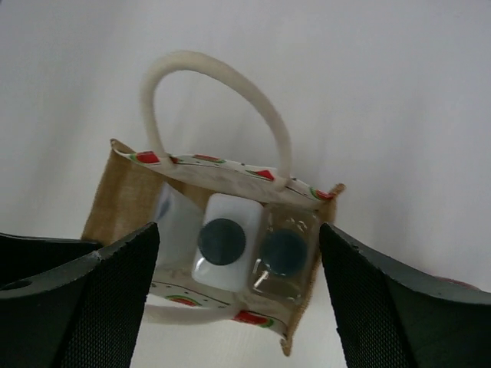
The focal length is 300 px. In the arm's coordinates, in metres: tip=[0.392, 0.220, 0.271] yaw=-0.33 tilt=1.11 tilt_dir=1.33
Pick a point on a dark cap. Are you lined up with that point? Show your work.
Dark cap: at (222, 237)
Going straight down, the gripper lands at: (258, 238)
Offset right in the image: about -0.024 m
Offset up in the image: about 0.000 m
Image right, in the arm's axes = (cos(yaw), sin(yaw)) = (cos(-0.33), sin(-0.33)) = (0.946, -0.324)
Image up, in the arm's axes = (-sin(yaw), cos(yaw)) = (0.324, 0.946)
Move = offset right * image right + offset up * image up = -0.024 * (0.946, -0.324) + 0.000 * (0.324, 0.946) = (-0.023, 0.008) m
New position = tip + move = (0.392, 0.220) + (-0.023, 0.008) = (0.369, 0.228) m
Distance to move = sqrt((-0.023)^2 + 0.008^2) = 0.024 m
Lined up (within 0.02 m)? 0.024 >= 0.02, so no
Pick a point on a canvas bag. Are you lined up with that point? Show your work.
Canvas bag: at (133, 179)
Going straight down, the gripper lands at: (258, 238)
Offset right in the image: about -0.136 m
Offset up in the image: about 0.063 m
Image right, in the arm's axes = (cos(yaw), sin(yaw)) = (cos(-0.33), sin(-0.33)) = (0.946, -0.324)
Image up, in the arm's axes = (-sin(yaw), cos(yaw)) = (0.324, 0.946)
Move = offset right * image right + offset up * image up = -0.136 * (0.946, -0.324) + 0.063 * (0.324, 0.946) = (-0.108, 0.104) m
New position = tip + move = (0.392, 0.220) + (-0.108, 0.104) = (0.284, 0.324) m
Distance to move = sqrt((-0.108)^2 + 0.104^2) = 0.150 m
Lined up (within 0.02 m)? 0.150 >= 0.02, so no
